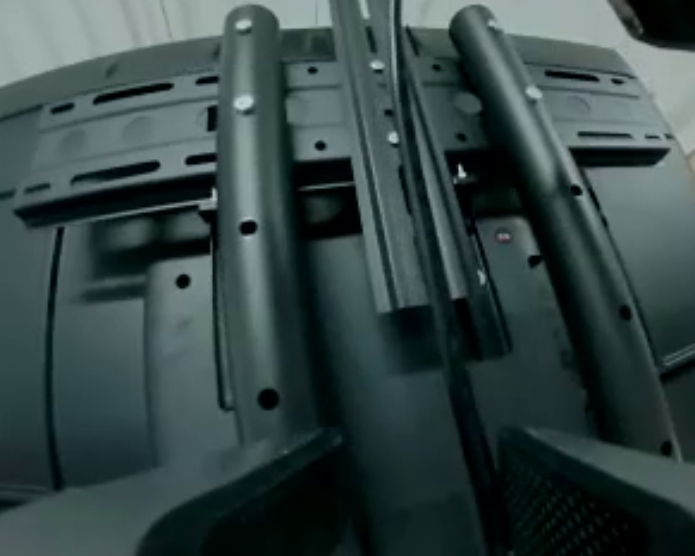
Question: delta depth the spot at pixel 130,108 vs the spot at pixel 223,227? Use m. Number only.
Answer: 0.082

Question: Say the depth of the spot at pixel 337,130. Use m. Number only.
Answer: 0.280

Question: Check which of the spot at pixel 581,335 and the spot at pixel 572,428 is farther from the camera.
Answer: spot at pixel 572,428

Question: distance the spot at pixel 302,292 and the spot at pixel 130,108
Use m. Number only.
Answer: 0.247

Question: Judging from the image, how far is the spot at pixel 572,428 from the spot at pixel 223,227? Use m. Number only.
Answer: 0.302

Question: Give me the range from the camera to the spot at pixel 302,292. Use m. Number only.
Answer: 0.203

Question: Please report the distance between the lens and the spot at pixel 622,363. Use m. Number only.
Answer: 0.178

